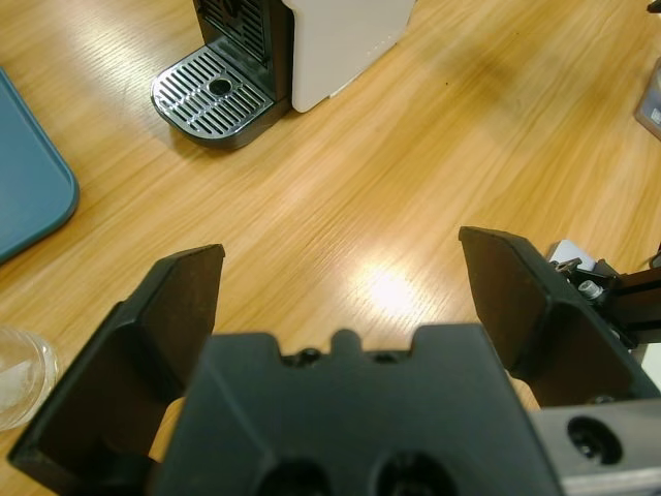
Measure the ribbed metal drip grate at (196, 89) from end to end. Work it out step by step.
True size: about 7.8 cm
Edges: (171, 68), (240, 127)
Apparent size = sqrt((240 - 171)^2 + (127 - 68)^2) = 91 px
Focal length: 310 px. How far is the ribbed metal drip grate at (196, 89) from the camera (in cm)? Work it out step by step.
Depth = focal length * true size / apparent size = 310 * 7.8 / 91 = 26.6 cm
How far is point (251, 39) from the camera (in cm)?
22.5
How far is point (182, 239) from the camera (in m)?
0.243
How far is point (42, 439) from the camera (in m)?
0.051
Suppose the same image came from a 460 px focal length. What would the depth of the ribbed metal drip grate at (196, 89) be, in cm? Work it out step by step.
Depth = focal length * true size / apparent size = 460 * 7.8 / 91 = 39.4 cm
